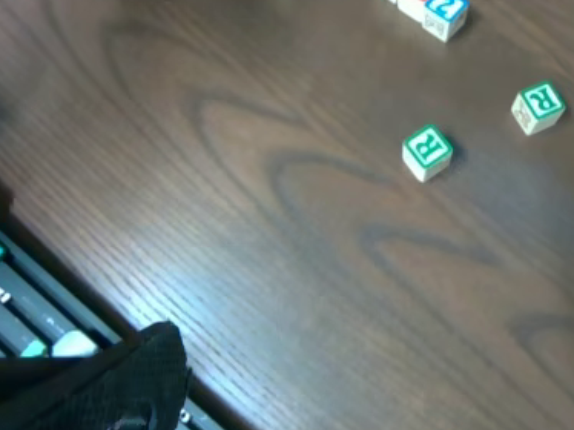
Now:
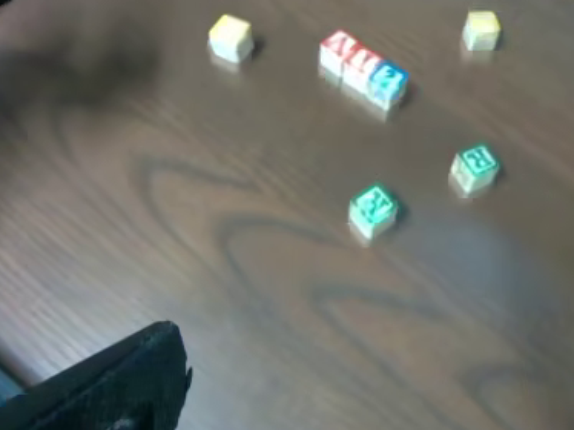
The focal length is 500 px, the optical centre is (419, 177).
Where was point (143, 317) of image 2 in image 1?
[199, 252]
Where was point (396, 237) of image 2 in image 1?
[450, 179]
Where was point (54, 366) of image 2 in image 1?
[124, 297]
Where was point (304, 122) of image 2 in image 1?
[355, 52]
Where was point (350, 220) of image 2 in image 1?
[403, 161]
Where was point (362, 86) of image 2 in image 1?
[418, 14]
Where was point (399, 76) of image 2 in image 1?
[459, 3]
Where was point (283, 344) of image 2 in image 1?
[333, 284]
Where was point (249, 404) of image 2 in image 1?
[301, 340]
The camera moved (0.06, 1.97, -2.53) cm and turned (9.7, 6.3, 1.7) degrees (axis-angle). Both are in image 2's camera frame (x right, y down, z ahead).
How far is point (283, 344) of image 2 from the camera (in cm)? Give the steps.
Same point in image 1: (333, 284)
Lens distortion: small
With the camera's turn undone = (333, 284) rotated by (-9.7, -6.3, -1.7) degrees = (273, 385)
Disparity in y = 385 - 344 = 41 px
Pixels from centre = 385 - 177 = 208 px
Depth = (focal length × move down - pixels from centre × move ahead) / disparity = (500 × 1.97 - 208 × (-2.53)) / 41 = (985 - (-526.24)) / 41 = 1511.24 / 41 = 36.9 cm
